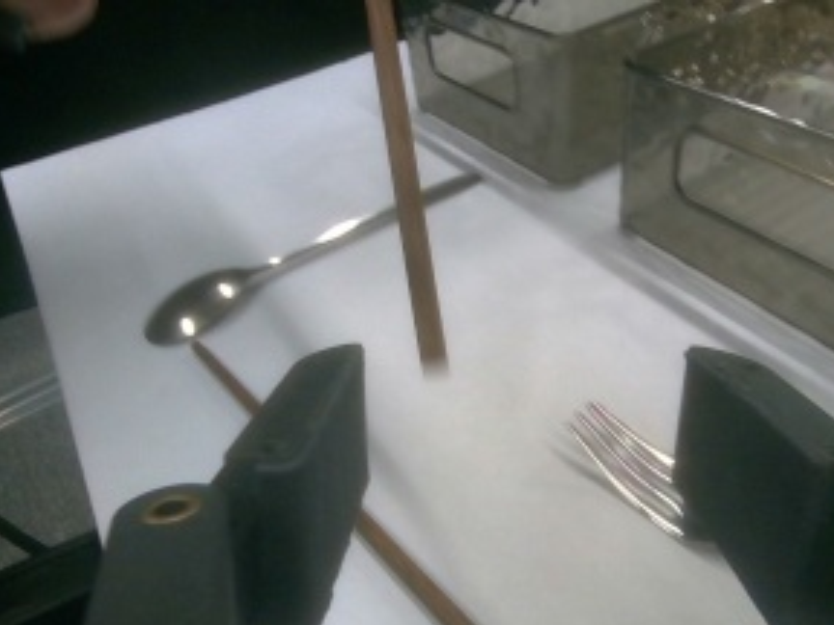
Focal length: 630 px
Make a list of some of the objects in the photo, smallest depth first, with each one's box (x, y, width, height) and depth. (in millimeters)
- silver fork: [568, 402, 124, 136]; 202 mm
- silver spoon: [145, 174, 336, 170]; 282 mm
- clear plastic bin: [405, 0, 249, 185]; 299 mm

